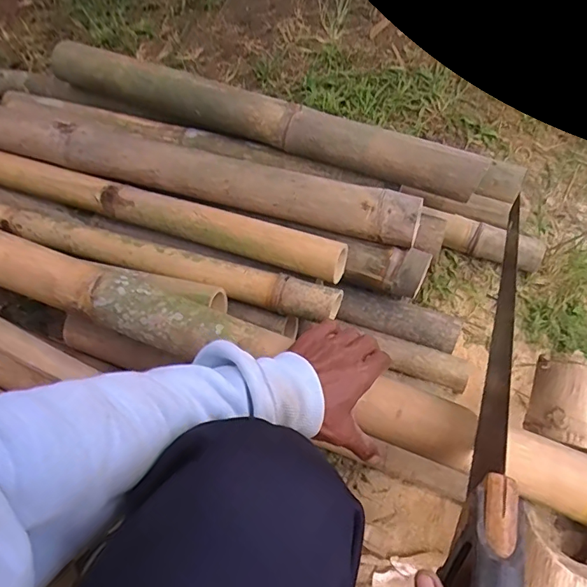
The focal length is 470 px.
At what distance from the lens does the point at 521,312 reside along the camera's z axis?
0.680 m

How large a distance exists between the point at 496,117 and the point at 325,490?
30.64 inches

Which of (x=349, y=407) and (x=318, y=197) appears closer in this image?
(x=349, y=407)

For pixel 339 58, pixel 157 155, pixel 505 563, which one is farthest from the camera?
pixel 339 58

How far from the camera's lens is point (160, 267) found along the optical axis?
0.605 metres

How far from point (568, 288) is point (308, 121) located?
451 mm

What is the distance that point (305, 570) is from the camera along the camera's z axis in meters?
0.257

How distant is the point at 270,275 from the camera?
57.8 centimetres

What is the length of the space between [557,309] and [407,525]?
366mm

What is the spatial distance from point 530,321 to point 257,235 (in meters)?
0.411

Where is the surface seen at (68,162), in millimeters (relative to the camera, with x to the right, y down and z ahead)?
(-304, -177, 630)

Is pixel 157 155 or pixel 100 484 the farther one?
pixel 157 155

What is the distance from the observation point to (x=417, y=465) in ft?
1.803

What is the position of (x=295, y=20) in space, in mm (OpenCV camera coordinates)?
(4, -525, 899)

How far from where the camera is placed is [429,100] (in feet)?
2.746

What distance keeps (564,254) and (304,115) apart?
0.437 metres

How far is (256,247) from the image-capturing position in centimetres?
58.3

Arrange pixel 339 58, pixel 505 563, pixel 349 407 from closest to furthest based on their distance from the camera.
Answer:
pixel 505 563 < pixel 349 407 < pixel 339 58

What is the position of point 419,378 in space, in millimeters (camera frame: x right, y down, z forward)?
(169, 114, 626)

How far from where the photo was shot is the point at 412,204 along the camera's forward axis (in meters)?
0.554

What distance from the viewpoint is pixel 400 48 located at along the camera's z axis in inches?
34.73

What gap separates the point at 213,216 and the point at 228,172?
0.058m

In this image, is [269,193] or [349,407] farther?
[269,193]
